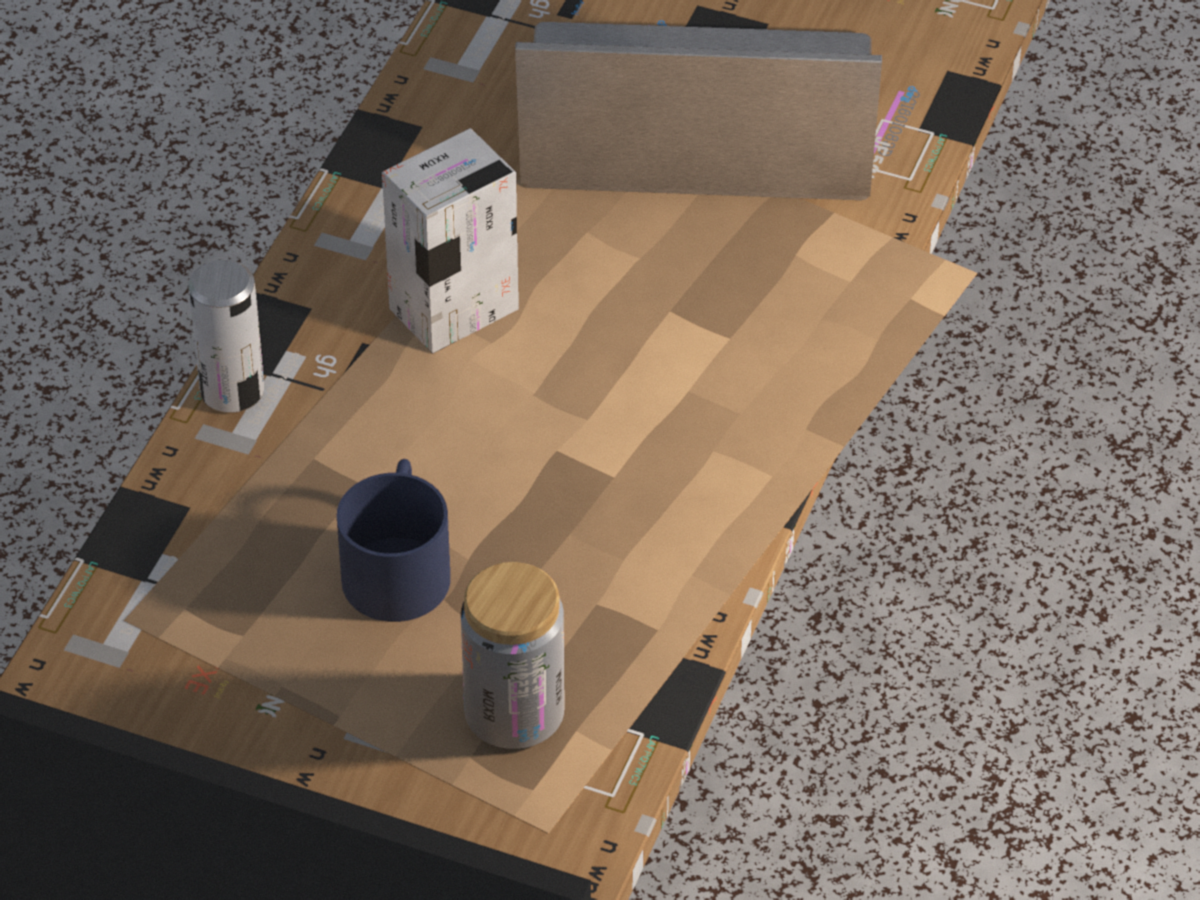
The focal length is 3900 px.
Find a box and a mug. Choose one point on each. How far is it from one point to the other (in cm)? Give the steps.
Box: pixel (451, 240), depth ≈ 318.1 cm
Mug: pixel (394, 545), depth ≈ 311.7 cm
Difference in the image plane ≈ 25.1 cm
Depth difference = 318.1 - 311.7 = 6.4 cm
Straight-line distance = √(difference in the image plane² + depth difference²) = √(25.1² + 6.4²) = 25.9 cm
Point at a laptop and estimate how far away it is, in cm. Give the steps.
Pixel: (697, 110)
Opposite edges: (518, 104), (876, 117)
Size in pixels = √((876 - 518)² + (117 - 104)²) = 358 px
Physical size ≈ 30.2 cm
Distance = focal length × physical size / size in pixels = 3900 × 30.2 / 358 = 329.0 cm
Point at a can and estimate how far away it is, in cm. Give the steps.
Pixel: (226, 335)
Opposite edges: (194, 339), (258, 332)
Size in pixels = √((258 - 194)² + (339 - 332)²) = 64 px
Physical size ≈ 5.3 cm
Distance = focal length × physical size / size in pixels = 3900 × 5.3 / 64 = 323.0 cm
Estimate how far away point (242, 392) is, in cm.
319.8
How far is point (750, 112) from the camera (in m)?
3.285
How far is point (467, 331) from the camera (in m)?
3.272
